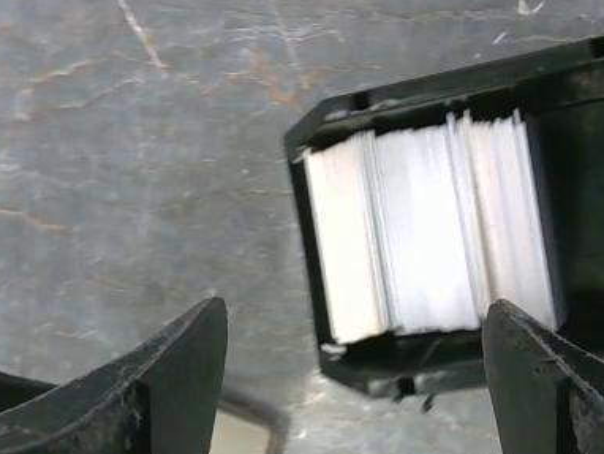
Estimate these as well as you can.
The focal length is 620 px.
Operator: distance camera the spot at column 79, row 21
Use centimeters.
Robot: ~39.2 centimeters
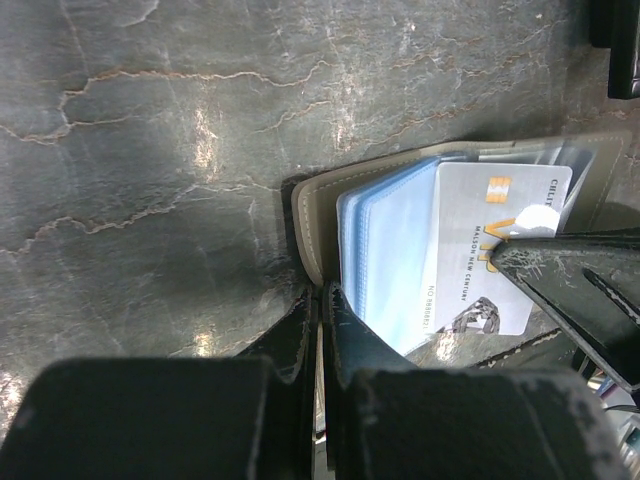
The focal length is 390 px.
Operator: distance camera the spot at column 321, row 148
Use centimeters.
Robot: ~13.0 centimeters
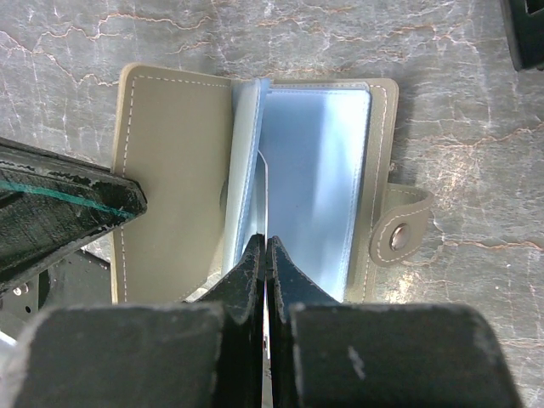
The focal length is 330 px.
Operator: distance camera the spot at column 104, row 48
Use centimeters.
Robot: ~19.0 centimeters
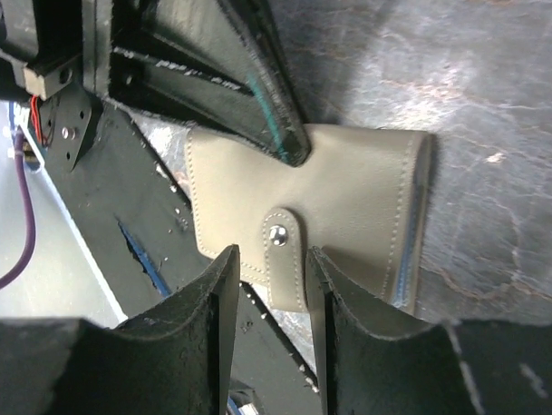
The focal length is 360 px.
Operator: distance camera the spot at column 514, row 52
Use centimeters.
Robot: ~11.3 centimeters
